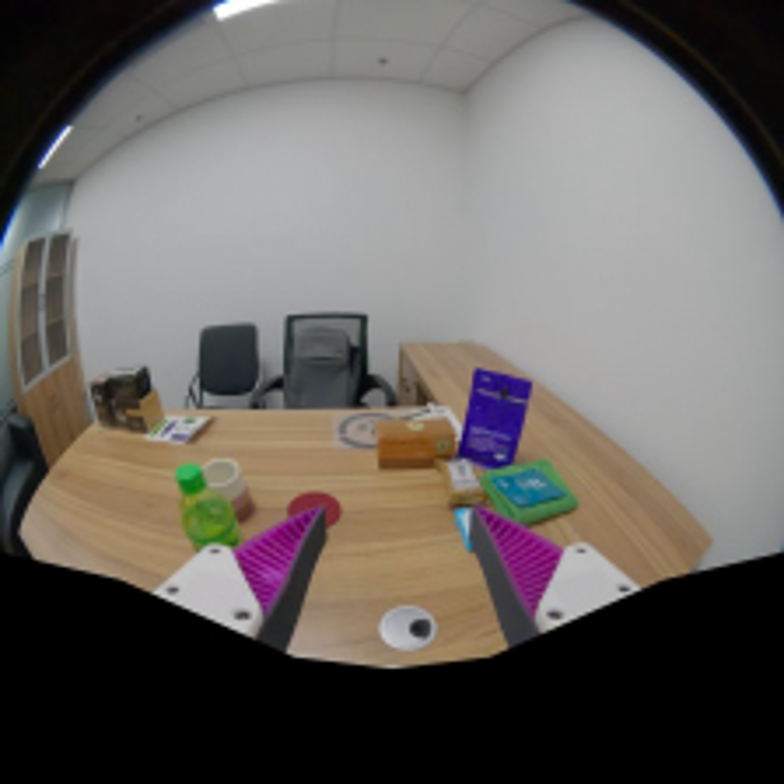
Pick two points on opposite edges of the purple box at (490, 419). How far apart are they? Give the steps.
Real size ~ 12.0 cm
Opposite edges: (465, 414), (524, 426)
Size in pixels = sqrt((524 - 465)**2 + (426 - 414)**2) = 60 px
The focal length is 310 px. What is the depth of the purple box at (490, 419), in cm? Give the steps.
Distance from the camera = focal length * real size / size in pixels = 310 * 12.0 / 60 = 62.0 cm
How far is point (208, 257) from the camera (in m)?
1.44
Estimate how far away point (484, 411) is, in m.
0.59
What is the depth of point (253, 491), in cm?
49.4
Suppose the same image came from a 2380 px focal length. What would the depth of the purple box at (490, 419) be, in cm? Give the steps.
Distance from the camera = focal length * real size / size in pixels = 2380 * 12.0 / 60 = 476.0 cm
